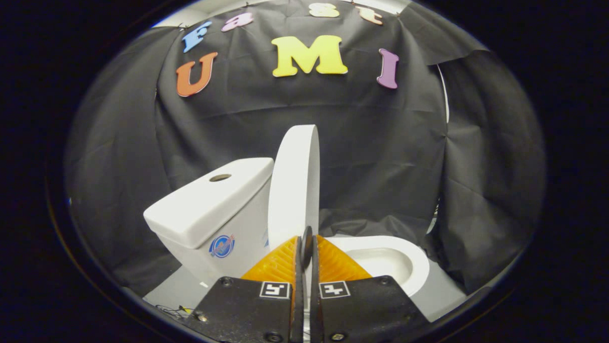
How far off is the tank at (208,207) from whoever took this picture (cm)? 19cm
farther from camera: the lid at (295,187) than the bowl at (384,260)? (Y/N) N
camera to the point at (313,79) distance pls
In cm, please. 75cm
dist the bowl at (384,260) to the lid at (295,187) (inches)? 21in
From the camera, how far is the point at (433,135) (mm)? 757mm
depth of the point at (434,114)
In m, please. 0.70m
